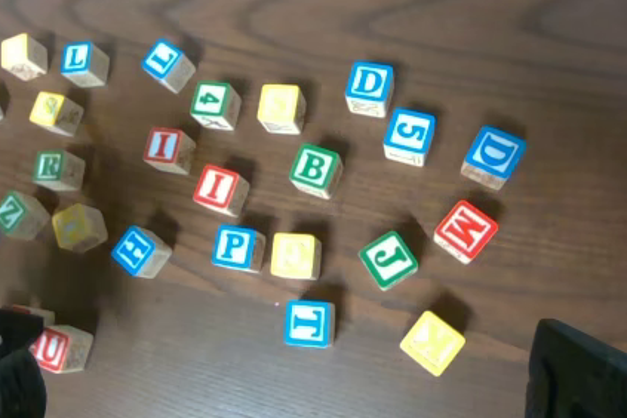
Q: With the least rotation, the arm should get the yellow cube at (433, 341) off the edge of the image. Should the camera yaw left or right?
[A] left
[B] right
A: [A] left
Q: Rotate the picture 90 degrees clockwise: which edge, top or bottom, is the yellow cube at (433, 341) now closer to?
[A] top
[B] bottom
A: [B] bottom
